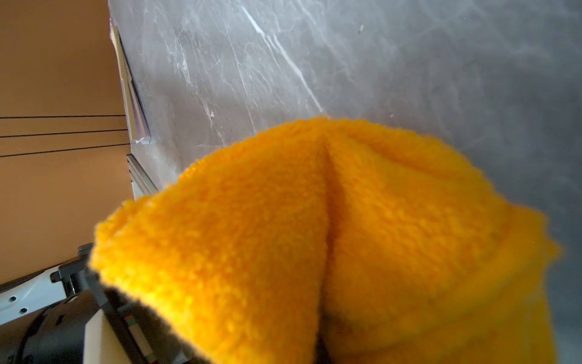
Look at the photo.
**Give the range difference of the spot at 70,131 relative to the spot at 372,12. Reply in plain English.**
38.0 centimeters behind.

**the spot at 476,30 or the spot at 320,38 nearer to camera
Reply in plain English.**
Should be the spot at 476,30.

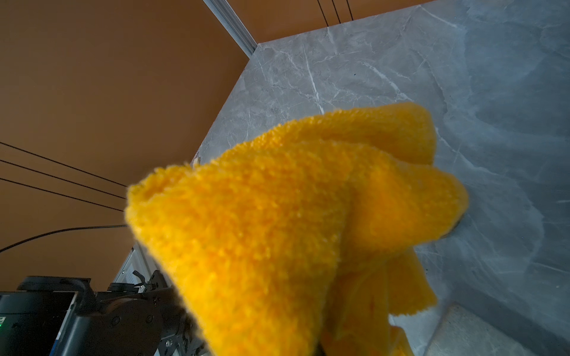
**Give the range difference of the spot at 111,99 relative to the spot at 470,153. Reply in plain English.**
30.1 centimeters behind.

**the spot at 452,12 or the spot at 267,314 nearer to camera
Reply in plain English.**
Should be the spot at 267,314.

